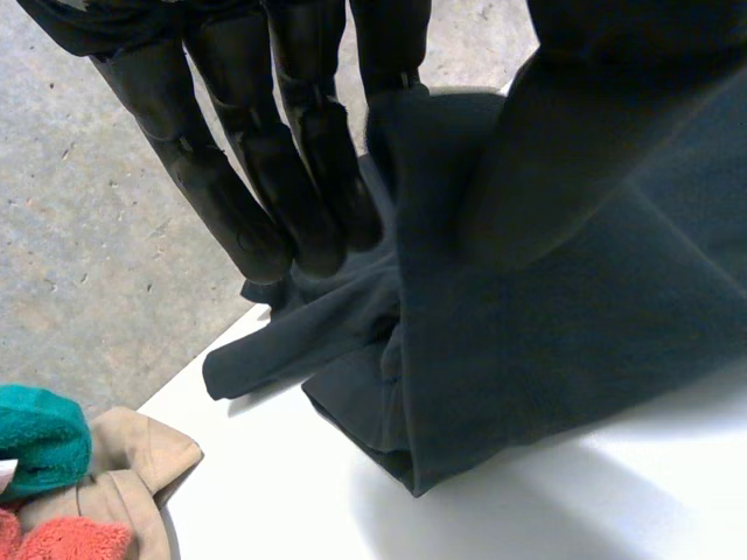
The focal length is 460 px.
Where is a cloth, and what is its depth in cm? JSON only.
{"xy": [44, 434], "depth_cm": 26.3}
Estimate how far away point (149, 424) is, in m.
0.349
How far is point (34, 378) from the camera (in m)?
0.486
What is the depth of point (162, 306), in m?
0.535
